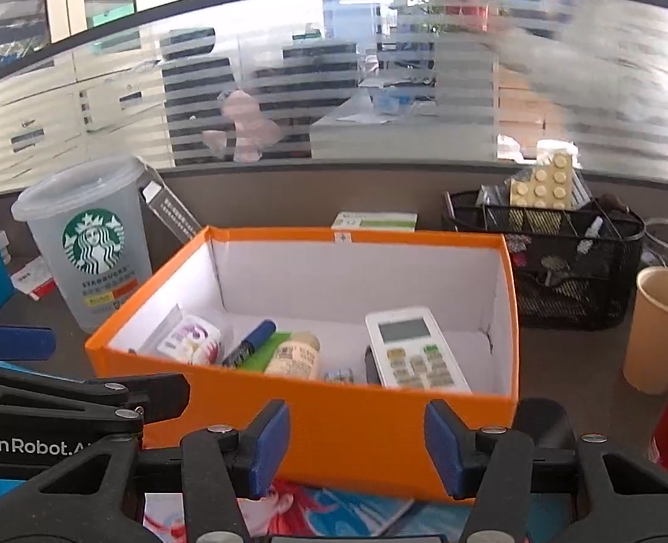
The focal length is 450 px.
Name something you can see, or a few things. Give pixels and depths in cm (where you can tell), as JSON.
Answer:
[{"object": "small beige bottle", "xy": [297, 356], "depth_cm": 36.6}, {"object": "black mesh organizer", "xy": [556, 253]}, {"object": "blue marker", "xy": [250, 344], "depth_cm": 40.3}, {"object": "white packet", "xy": [189, 340], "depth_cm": 36.7}, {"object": "white remote", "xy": [414, 350], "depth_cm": 32.9}, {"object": "paper cup", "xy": [667, 328], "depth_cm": 29.1}]

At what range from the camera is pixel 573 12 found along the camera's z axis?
375 millimetres

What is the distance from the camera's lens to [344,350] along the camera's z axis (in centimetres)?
42.8

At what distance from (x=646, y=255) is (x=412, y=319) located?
0.926ft

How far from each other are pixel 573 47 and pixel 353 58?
238 millimetres

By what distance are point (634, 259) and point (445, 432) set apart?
15.41 inches

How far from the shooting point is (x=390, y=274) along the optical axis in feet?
1.384

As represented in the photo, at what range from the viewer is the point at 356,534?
260 mm

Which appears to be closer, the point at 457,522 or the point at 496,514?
the point at 496,514

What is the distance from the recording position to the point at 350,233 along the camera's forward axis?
1.354 ft

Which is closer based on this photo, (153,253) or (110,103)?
(110,103)

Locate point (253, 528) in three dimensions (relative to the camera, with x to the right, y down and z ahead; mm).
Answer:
(-55, 169, 269)

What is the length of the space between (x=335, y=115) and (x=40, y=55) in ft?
1.544

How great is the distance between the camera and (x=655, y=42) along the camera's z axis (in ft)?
1.178

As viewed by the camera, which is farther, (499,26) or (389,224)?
(389,224)

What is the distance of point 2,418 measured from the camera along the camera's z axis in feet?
0.306

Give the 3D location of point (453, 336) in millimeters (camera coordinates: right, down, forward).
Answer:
(114, 62, 428)

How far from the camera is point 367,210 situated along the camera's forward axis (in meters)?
0.535
